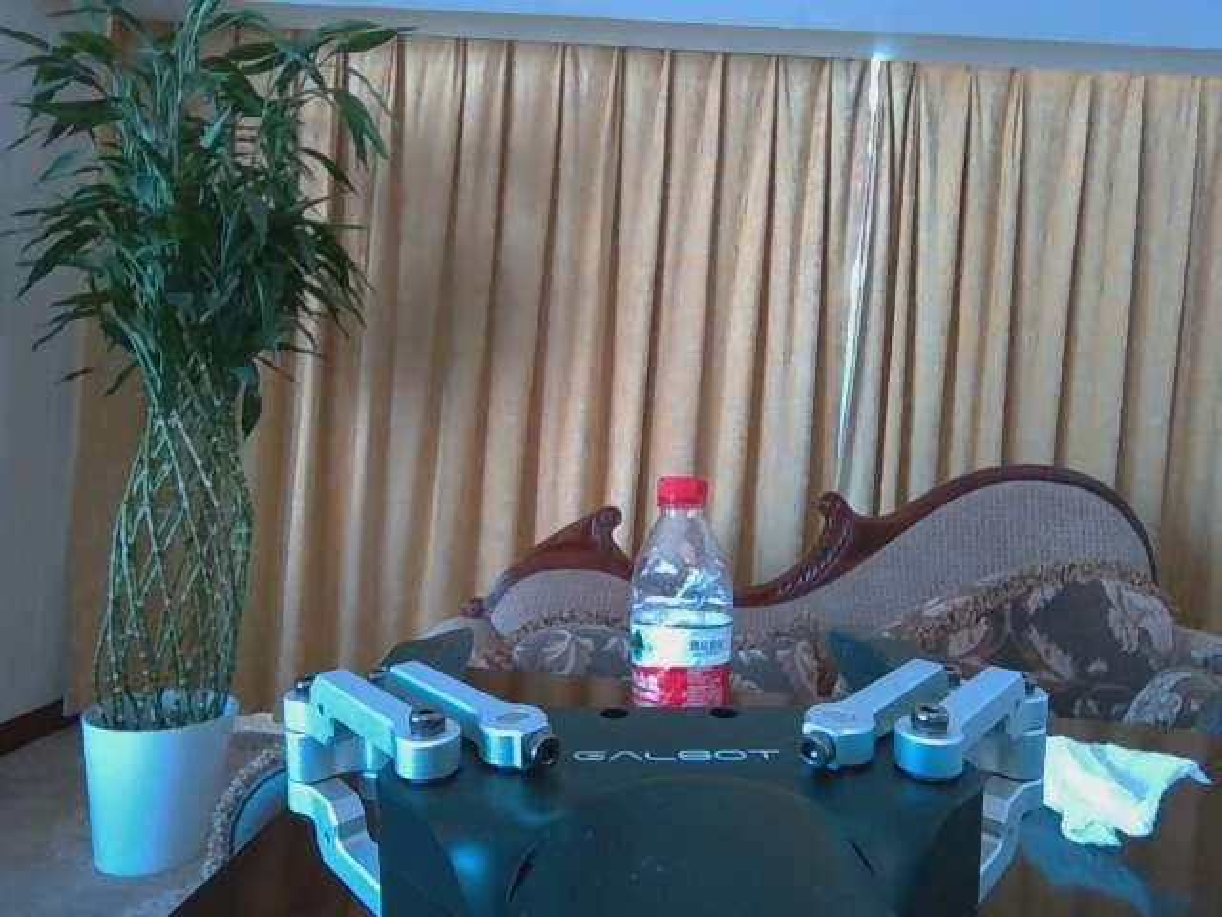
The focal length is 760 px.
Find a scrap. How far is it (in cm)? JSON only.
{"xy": [1117, 789], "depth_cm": 47.0}
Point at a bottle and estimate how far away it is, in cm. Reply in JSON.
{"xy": [684, 610], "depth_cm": 46.1}
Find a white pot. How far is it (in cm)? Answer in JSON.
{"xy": [153, 784], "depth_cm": 169.0}
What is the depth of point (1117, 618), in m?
1.57
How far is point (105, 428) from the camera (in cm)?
246.1
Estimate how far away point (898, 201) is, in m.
2.42
